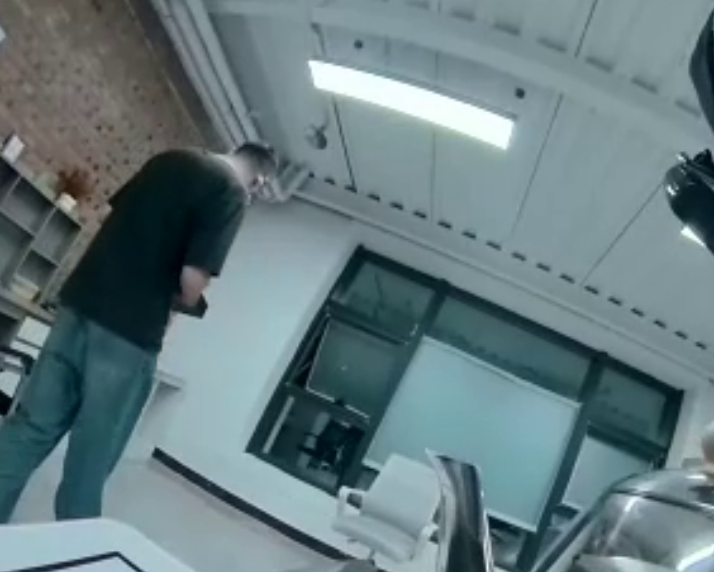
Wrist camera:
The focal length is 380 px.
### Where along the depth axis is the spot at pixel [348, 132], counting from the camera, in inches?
122.5

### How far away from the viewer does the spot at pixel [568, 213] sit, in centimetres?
247.5

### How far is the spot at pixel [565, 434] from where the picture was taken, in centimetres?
285.8

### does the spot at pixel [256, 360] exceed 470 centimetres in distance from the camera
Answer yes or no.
No

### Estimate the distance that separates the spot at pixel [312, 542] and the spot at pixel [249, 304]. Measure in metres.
2.096

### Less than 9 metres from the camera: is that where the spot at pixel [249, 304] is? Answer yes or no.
Yes

